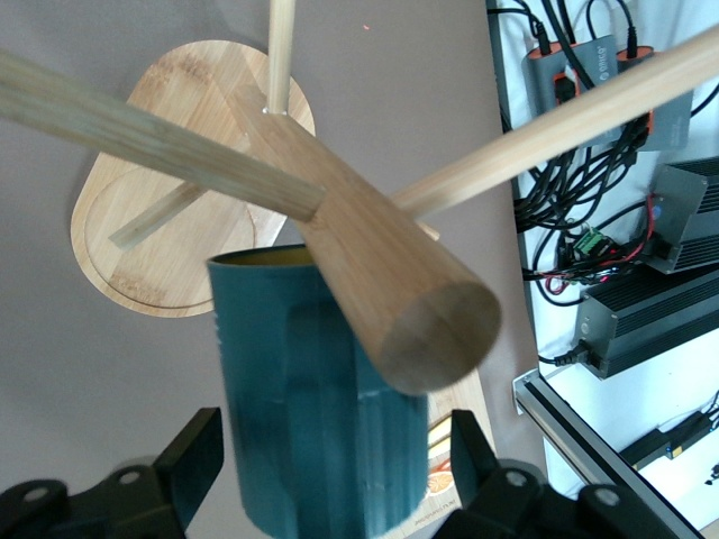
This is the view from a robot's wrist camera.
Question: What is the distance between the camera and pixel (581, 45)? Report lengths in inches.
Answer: That's 13.7 in.

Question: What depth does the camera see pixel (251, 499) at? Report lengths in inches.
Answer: Pixel (251, 499) sits about 5.2 in away.

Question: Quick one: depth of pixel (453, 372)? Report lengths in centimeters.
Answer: Looks like 7.9 cm.

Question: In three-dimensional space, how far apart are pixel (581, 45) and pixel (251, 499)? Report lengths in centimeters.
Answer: It's about 39.4 cm.

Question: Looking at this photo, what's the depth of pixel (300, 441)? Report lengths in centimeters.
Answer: Approximately 11.3 cm.

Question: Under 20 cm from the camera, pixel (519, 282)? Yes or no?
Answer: No

